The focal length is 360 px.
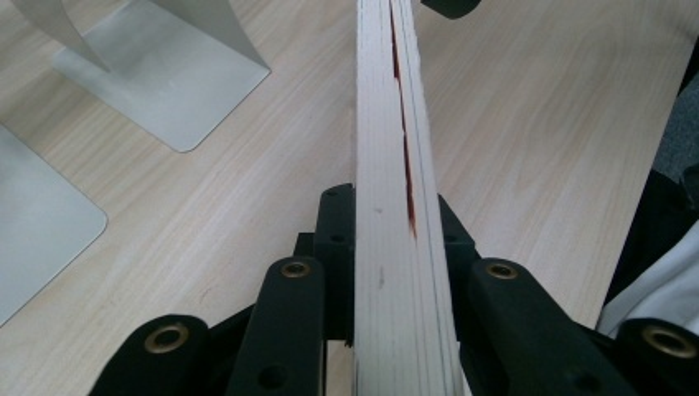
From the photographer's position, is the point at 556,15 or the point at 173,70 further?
the point at 556,15

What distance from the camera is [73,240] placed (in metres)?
0.199

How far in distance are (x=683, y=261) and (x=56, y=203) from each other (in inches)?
14.65

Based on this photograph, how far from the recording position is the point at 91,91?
24.0 centimetres

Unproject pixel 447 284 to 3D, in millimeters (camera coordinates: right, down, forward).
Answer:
(20, 17, 72)

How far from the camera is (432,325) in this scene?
6.6 centimetres

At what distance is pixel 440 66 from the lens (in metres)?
0.257

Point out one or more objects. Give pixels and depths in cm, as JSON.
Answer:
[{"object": "thick page block", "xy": [388, 165], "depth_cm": 8.8}]

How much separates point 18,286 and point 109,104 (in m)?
0.120

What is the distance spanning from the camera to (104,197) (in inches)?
8.28

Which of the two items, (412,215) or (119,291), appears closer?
(412,215)

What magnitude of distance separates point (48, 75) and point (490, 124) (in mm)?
304

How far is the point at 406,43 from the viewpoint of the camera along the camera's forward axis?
12.5 centimetres

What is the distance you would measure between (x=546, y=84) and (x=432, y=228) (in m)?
0.229

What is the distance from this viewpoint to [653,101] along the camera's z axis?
0.249 meters

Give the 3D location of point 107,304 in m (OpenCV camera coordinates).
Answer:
(-0.127, 0.056, 0.186)

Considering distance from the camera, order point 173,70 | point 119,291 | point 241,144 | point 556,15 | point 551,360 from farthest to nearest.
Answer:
point 556,15 → point 173,70 → point 241,144 → point 119,291 → point 551,360

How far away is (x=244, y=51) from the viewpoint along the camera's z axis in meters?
0.249
